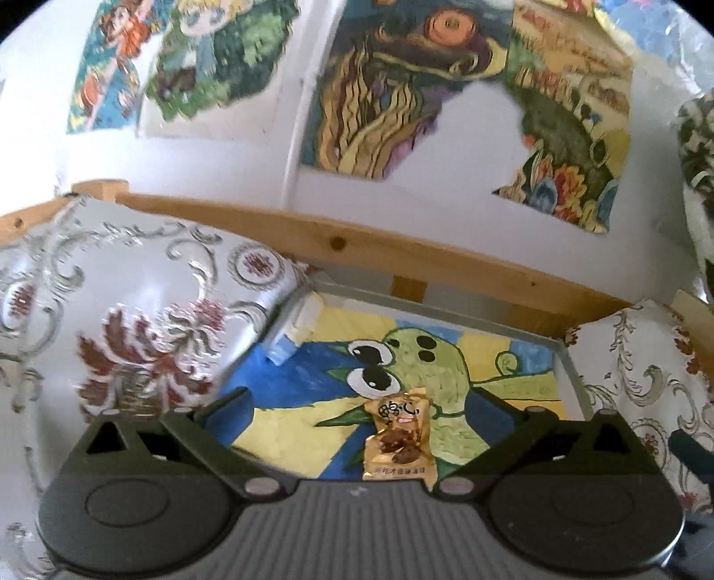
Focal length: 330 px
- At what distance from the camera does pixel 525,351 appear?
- 39.8 cm
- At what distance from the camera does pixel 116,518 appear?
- 3.9 cm
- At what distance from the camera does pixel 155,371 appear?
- 24.5 cm
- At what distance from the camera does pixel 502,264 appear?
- 43.1 cm
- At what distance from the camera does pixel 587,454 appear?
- 6.0 cm
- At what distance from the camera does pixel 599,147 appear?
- 40.0 cm
